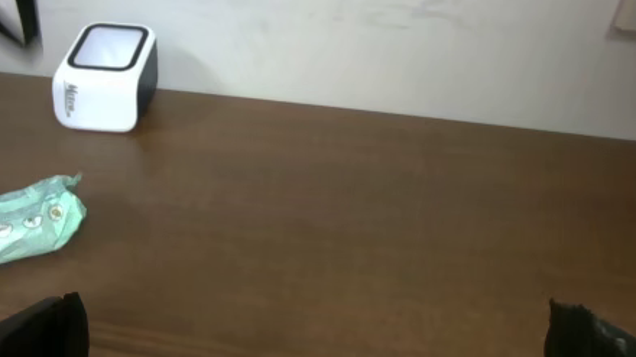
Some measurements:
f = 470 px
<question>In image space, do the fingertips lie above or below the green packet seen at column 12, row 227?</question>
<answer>below</answer>
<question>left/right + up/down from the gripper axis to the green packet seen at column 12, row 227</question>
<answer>left by 20.4 cm, down by 10.7 cm</answer>
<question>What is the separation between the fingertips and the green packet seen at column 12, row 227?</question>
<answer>30.4 cm</answer>
